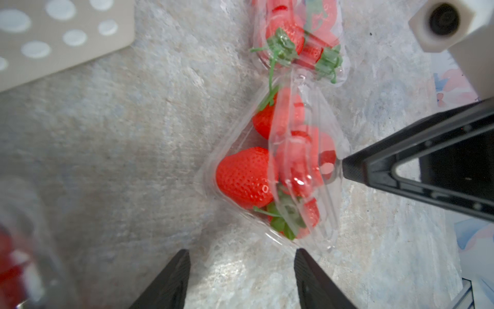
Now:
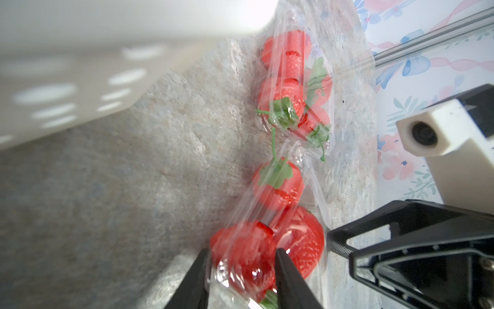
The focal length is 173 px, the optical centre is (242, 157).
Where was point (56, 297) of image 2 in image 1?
[101, 181]
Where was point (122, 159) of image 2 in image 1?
[133, 87]
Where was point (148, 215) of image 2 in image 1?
[160, 132]
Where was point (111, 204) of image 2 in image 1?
[130, 121]
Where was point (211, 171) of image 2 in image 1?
[212, 101]
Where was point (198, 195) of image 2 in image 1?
[203, 121]
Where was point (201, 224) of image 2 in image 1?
[208, 146]
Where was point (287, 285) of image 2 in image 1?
on the gripper
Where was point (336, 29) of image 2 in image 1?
out of view
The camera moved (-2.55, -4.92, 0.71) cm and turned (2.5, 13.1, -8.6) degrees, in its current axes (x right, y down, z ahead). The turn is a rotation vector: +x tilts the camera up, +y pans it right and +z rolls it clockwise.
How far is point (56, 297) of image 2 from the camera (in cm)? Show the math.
Match in image 1: (101, 181)
Lens distortion: small, but non-square pixels can throw off triangulation
Depth by eye ≈ 6.8 cm
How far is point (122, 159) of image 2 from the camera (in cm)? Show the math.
Match in image 1: (133, 87)
Lens distortion: small
Without the rotation = (133, 87) rotated by (-2.5, -13.1, 8.6) degrees = (85, 62)
Disparity in y = 62 − 159 = -97 px
Pixels from centre = 62 − 157 = -95 px
Depth = (focal length × move down − pixels from centre × move ahead) / disparity = (173 × (-4.92) − (-95) × 0.71) / (-97) = (-851.16 − (-67.45)) / (-97) = -783.71 / (-97) = 8.1 cm
